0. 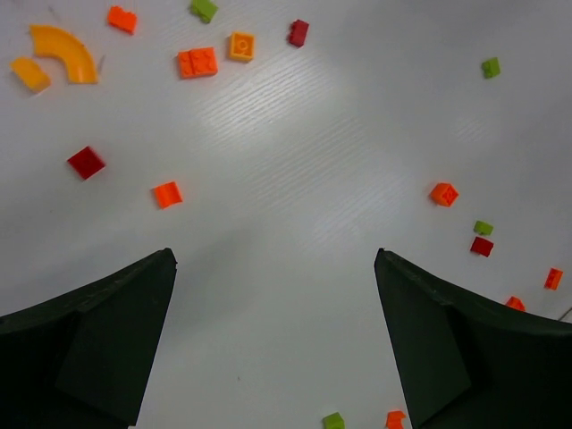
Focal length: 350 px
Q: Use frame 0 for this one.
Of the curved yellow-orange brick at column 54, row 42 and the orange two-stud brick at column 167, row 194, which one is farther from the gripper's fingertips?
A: curved yellow-orange brick
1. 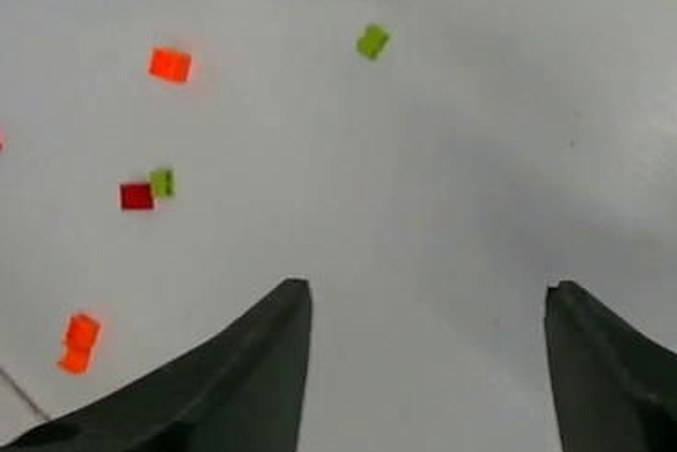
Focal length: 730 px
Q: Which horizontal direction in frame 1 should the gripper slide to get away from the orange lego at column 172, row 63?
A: right
